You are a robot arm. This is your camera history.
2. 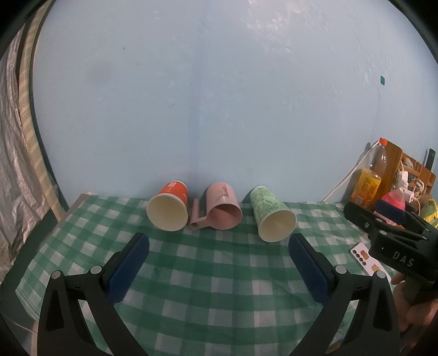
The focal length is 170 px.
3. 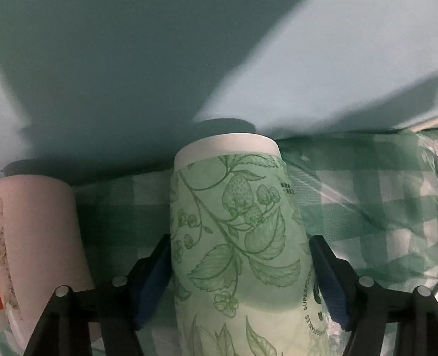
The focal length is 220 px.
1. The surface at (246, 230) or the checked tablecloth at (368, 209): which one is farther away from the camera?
checked tablecloth at (368, 209)
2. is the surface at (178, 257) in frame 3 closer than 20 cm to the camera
yes
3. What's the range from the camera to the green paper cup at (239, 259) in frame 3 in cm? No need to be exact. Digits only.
8
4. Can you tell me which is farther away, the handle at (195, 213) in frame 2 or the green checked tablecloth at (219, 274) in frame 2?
handle
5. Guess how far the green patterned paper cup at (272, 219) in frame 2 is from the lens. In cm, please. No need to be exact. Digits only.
35
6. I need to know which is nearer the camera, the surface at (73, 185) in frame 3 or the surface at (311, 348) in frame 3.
surface at (311, 348) in frame 3
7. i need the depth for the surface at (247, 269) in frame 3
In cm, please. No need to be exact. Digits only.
8
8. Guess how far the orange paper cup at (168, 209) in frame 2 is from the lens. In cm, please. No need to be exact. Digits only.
34
